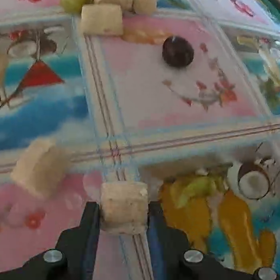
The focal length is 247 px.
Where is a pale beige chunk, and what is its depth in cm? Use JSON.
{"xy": [125, 209], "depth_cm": 11.0}
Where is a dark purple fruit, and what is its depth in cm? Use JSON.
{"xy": [178, 51], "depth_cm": 18.1}
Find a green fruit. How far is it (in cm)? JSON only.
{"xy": [74, 0], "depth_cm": 18.9}
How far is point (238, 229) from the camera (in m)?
0.142
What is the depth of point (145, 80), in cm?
18.3
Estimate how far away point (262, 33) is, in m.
0.266
